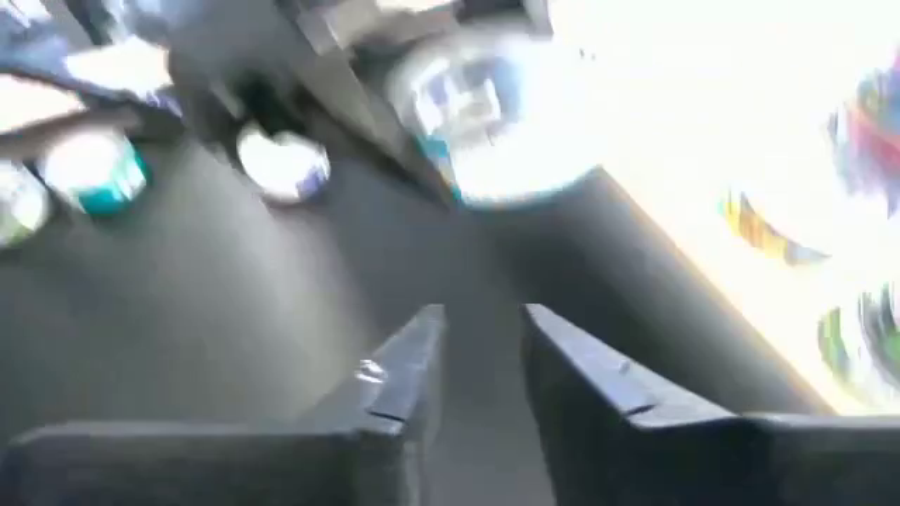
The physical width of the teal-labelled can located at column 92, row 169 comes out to 0.094 metres.
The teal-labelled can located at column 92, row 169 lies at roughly 0.458 metres from the camera.
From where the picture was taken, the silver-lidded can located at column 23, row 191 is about 0.458 metres away.
